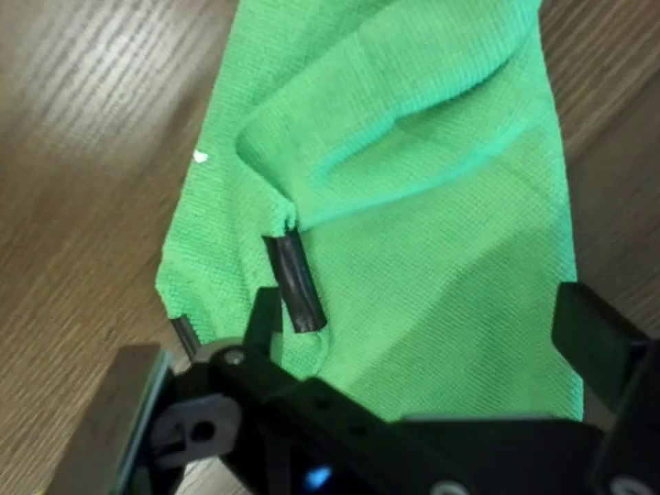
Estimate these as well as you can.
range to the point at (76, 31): 19 centimeters
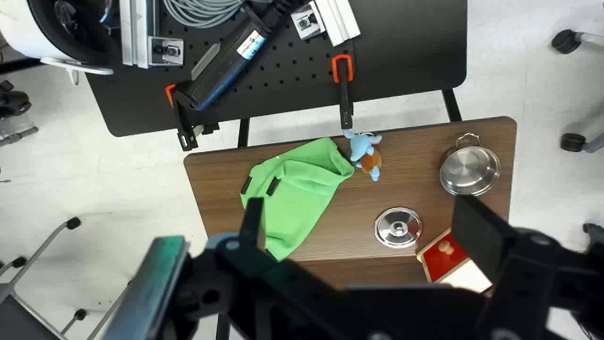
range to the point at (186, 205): 172 centimeters
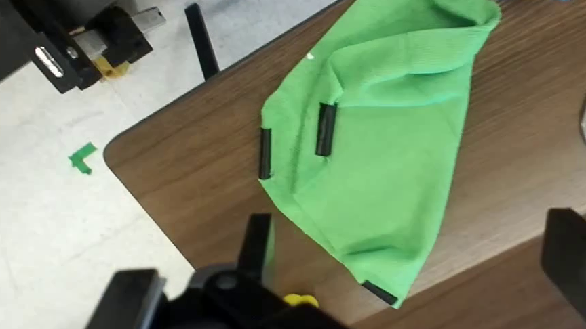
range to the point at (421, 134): 41 centimeters
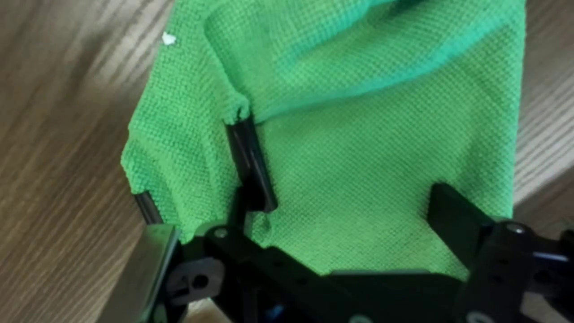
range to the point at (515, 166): 16 centimeters
